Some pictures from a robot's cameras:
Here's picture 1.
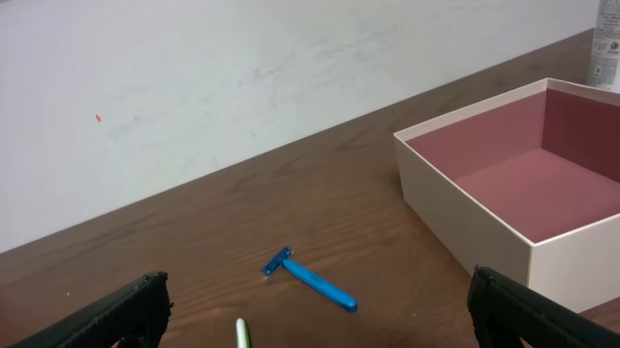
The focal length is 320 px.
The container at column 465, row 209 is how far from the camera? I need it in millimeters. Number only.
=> 243
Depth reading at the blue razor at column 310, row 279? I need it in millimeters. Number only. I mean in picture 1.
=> 308
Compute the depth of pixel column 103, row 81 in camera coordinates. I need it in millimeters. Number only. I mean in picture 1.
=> 503
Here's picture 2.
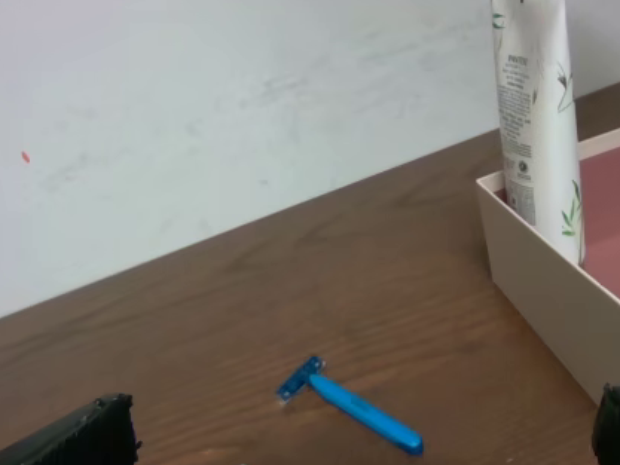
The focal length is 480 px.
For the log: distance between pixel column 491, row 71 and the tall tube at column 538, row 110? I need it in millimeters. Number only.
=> 368
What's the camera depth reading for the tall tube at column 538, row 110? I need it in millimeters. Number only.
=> 275
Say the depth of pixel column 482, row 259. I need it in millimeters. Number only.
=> 405
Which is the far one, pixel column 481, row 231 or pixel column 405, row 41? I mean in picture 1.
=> pixel column 405, row 41
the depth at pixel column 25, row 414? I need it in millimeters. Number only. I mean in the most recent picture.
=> 433
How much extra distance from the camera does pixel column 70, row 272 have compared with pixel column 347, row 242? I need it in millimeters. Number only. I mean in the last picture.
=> 114
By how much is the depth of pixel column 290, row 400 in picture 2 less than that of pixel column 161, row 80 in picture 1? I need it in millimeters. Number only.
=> 183
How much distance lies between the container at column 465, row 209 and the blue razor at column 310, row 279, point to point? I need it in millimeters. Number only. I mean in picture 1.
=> 156
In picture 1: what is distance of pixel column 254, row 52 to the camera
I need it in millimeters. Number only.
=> 540
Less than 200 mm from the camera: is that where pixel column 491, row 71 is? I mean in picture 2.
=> no
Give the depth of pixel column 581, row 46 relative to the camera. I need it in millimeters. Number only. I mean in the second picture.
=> 616
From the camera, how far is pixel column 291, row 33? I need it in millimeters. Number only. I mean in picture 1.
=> 543
